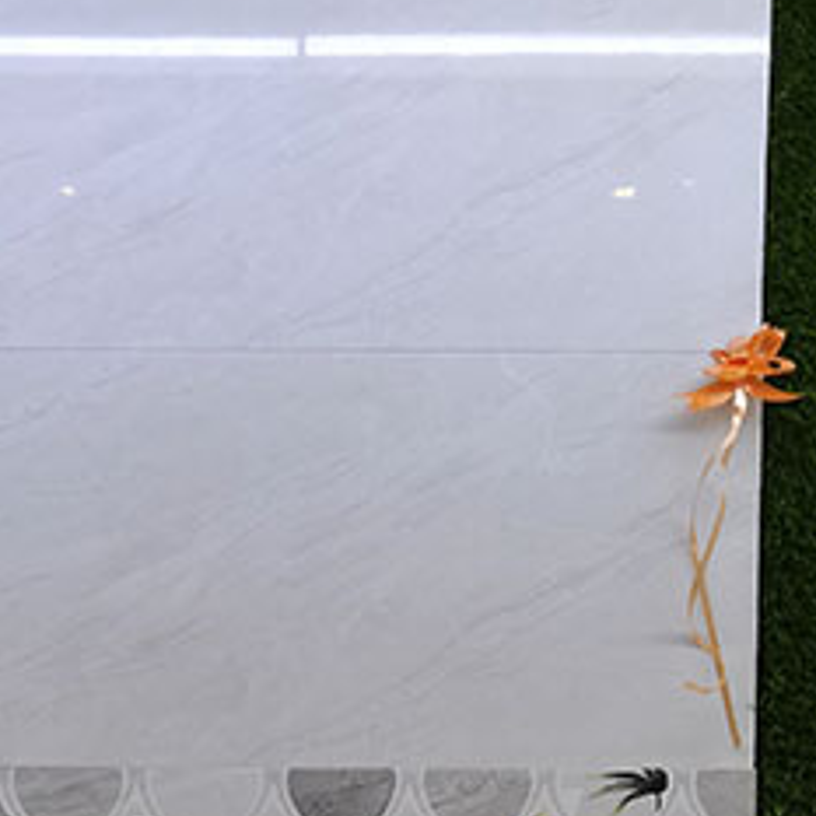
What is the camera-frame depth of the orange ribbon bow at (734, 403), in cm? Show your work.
Opposite edges: (785, 333), (726, 730)
Physical size across the view ≈ 28.4 cm
Size in the image = √((785 − 726)² + (730 − 333)²) = 401 px
Focal length ≈ 2100 px
Depth = focal length × physical size ÷ size in the image = 2100 × 28.4 ÷ 401 = 148.7 cm
